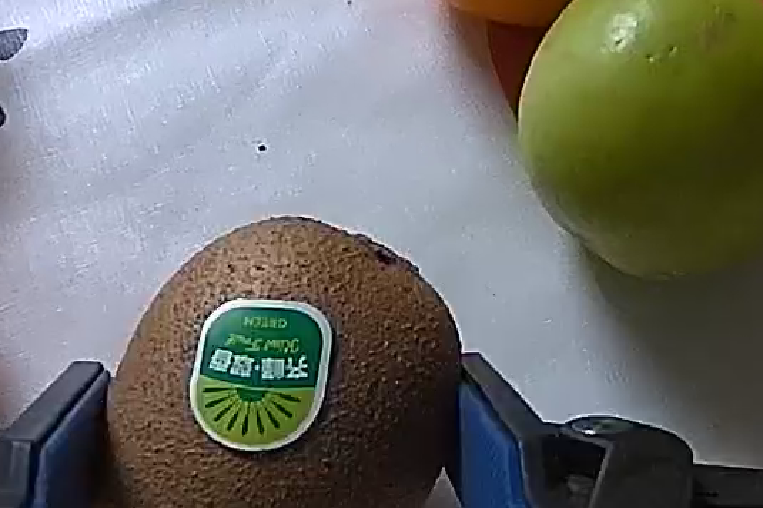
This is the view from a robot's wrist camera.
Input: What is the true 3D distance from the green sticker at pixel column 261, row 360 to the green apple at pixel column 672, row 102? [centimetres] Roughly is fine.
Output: They're about 7 centimetres apart.
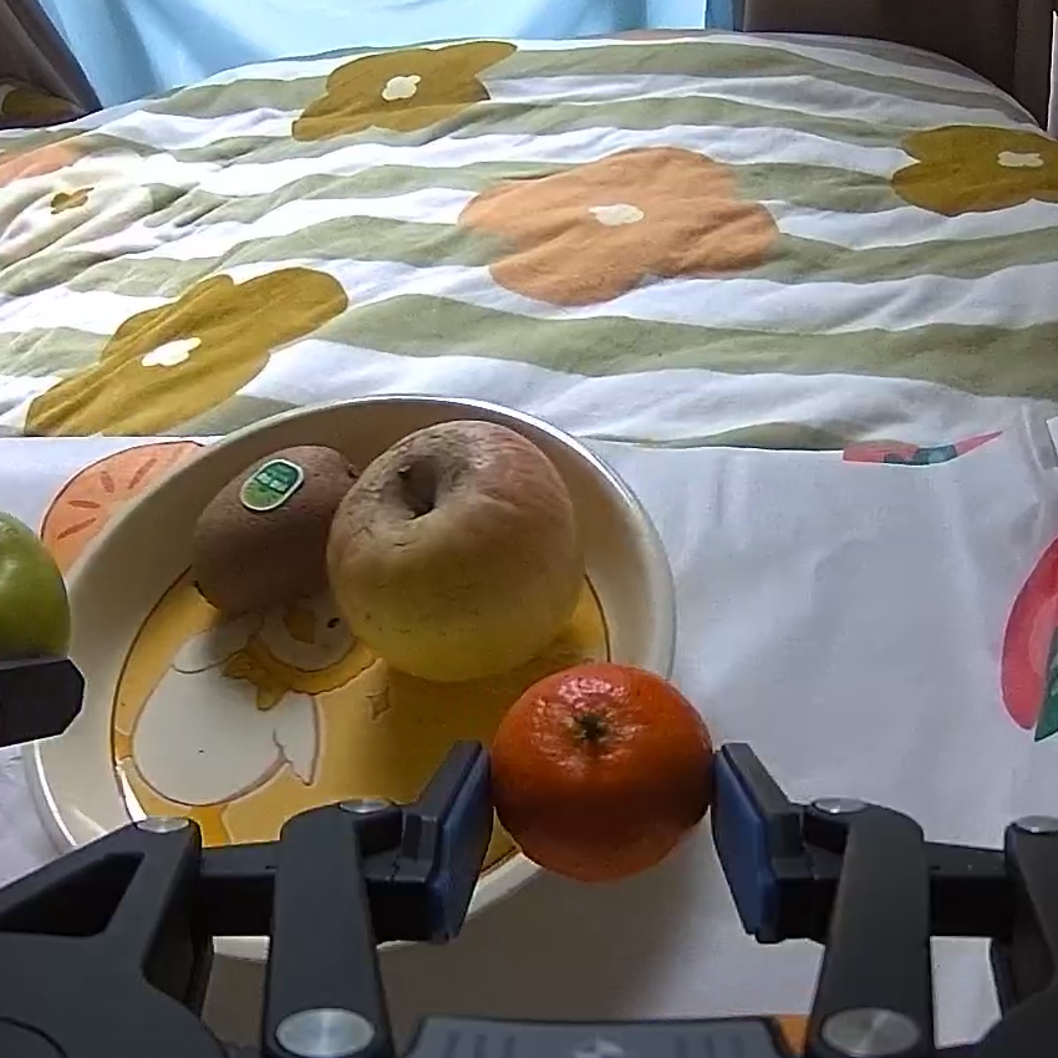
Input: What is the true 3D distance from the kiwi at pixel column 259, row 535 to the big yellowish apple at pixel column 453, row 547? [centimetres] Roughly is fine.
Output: They're about 8 centimetres apart.
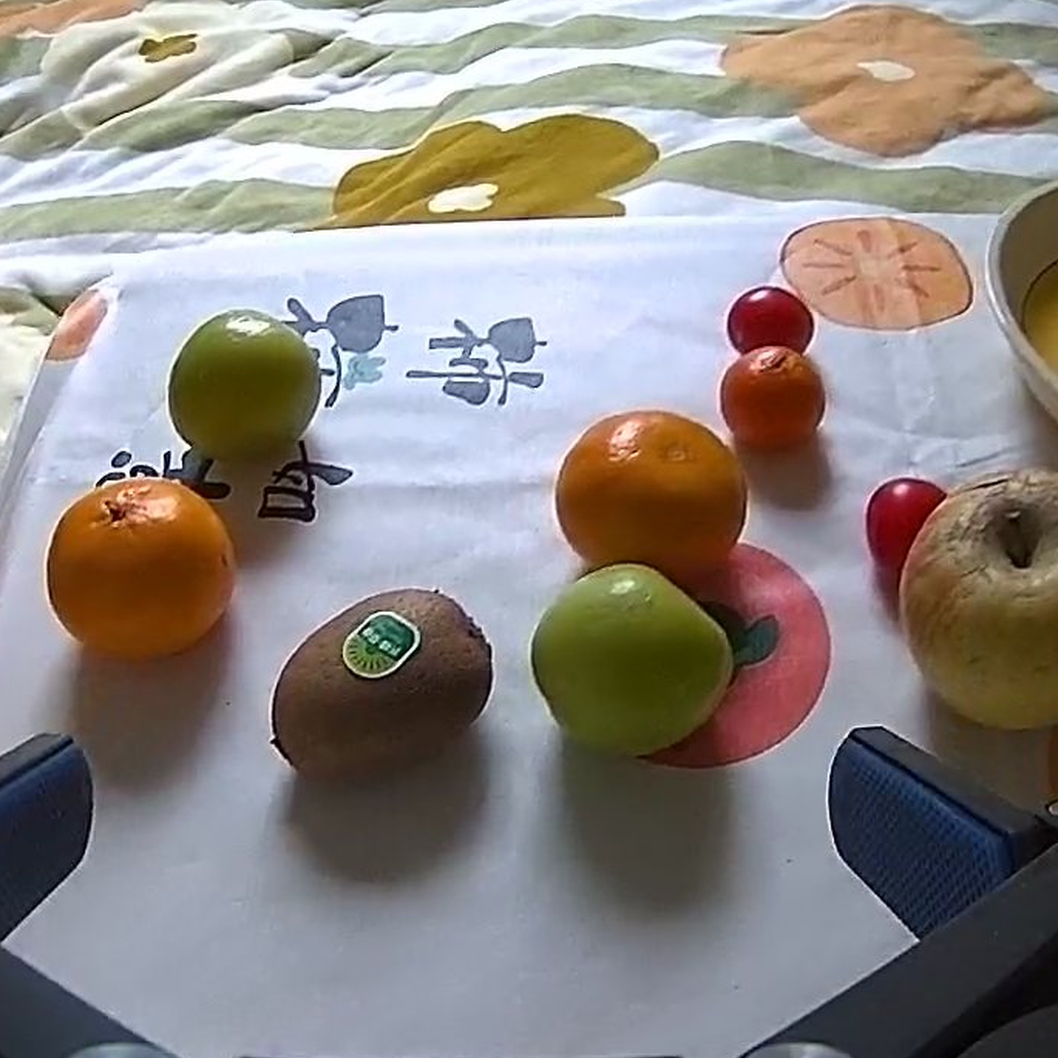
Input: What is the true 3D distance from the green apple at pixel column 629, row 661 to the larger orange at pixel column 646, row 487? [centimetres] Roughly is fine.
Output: They're about 6 centimetres apart.
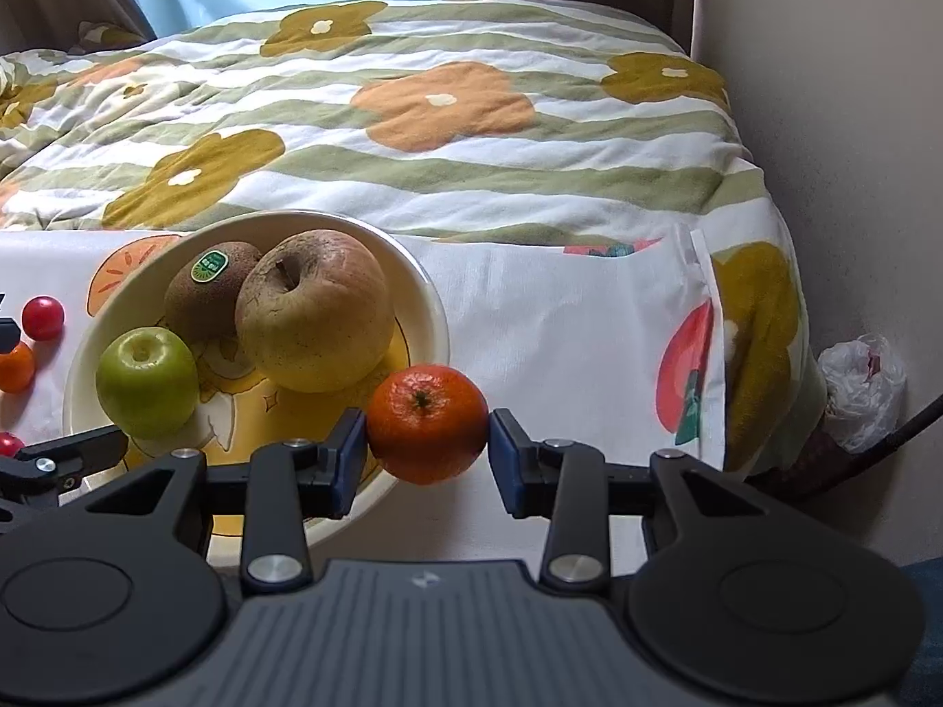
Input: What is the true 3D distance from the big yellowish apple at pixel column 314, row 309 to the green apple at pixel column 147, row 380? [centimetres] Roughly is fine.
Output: They're about 8 centimetres apart.
